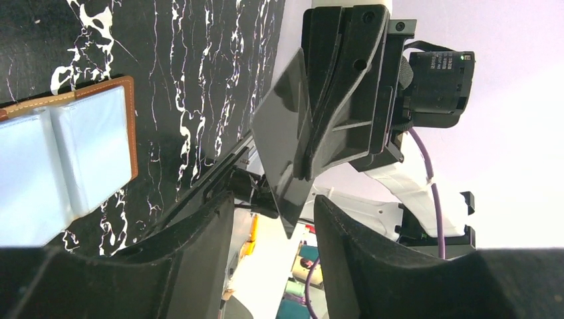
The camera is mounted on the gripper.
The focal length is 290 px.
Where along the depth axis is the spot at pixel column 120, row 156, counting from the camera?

roughly 10.0 inches

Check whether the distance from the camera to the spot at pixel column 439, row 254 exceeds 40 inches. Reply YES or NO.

NO

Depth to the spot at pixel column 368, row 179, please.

roughly 32.0 inches

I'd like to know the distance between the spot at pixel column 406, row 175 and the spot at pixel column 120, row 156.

roughly 12.2 inches

